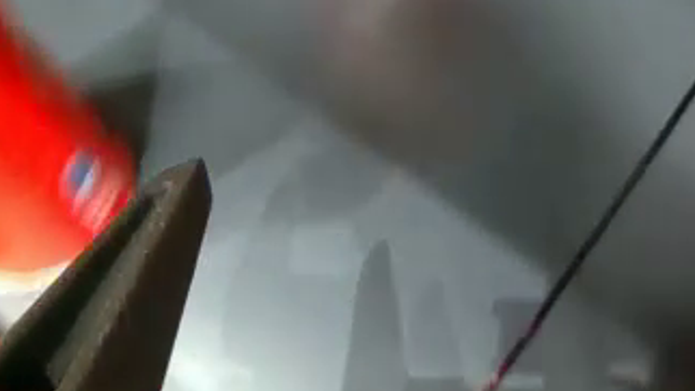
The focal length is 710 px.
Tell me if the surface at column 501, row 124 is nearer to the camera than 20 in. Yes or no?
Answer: yes
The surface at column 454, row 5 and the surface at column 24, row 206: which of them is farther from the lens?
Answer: the surface at column 454, row 5
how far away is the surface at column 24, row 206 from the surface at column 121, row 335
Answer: 5.5 in
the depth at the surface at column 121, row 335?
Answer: 3.5 in
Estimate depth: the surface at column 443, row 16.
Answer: 12.0 in
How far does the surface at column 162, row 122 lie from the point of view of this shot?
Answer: 11.2 in
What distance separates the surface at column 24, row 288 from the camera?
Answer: 9.9 in
